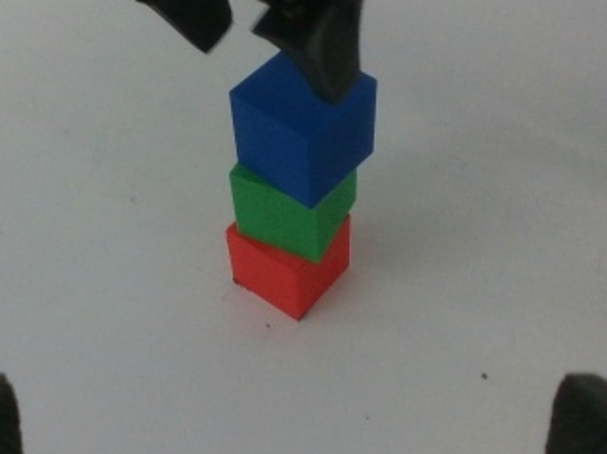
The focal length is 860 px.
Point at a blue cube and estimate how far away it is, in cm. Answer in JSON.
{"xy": [304, 138], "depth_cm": 38.1}
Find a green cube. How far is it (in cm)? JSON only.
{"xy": [293, 227], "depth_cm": 44.2}
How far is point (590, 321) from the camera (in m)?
0.48
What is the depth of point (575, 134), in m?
0.56
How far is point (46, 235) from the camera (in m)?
0.55
